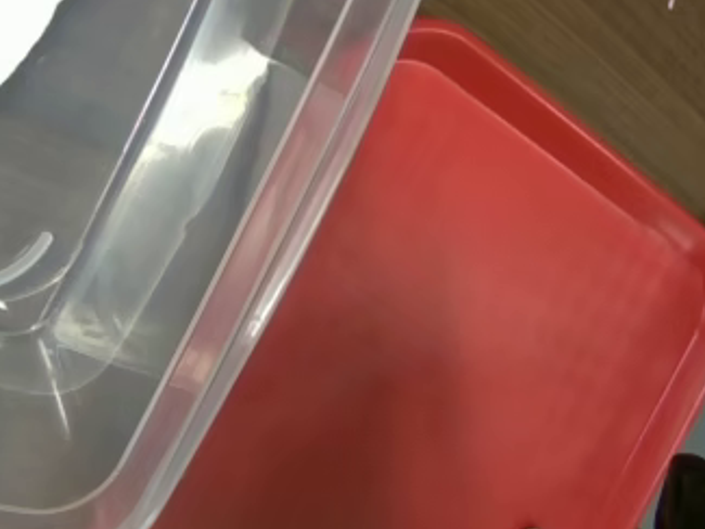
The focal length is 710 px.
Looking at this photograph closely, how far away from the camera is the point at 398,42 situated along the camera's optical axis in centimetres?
14.2

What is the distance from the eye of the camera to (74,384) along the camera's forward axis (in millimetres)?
228

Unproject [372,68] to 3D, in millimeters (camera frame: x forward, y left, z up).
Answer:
(138, -4, 39)

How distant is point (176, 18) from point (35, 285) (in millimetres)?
95

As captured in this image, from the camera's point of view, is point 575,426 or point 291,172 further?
point 575,426

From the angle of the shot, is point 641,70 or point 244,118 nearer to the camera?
point 244,118

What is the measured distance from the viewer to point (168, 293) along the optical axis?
23.6 cm

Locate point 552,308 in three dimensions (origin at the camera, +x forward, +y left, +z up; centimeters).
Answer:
(33.8, -9.4, -2.1)

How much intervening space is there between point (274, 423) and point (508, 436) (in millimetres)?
129

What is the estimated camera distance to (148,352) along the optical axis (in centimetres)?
23.7

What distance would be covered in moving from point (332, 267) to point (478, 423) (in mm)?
118

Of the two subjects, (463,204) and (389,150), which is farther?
(463,204)

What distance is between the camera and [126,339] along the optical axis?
0.234m

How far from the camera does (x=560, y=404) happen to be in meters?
0.361

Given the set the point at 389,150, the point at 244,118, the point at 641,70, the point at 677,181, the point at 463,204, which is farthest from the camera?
the point at 677,181

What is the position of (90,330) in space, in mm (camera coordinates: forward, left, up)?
(228, 86, -22)

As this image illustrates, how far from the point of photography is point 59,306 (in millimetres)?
222

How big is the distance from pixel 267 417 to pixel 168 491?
0.436 feet

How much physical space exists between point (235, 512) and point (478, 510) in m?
0.131

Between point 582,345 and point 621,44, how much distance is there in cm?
14.5

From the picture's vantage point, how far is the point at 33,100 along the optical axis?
20.2 centimetres

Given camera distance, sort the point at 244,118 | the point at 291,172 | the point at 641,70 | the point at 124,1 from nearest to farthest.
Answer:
the point at 291,172 → the point at 124,1 → the point at 244,118 → the point at 641,70

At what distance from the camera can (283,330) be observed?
266 mm
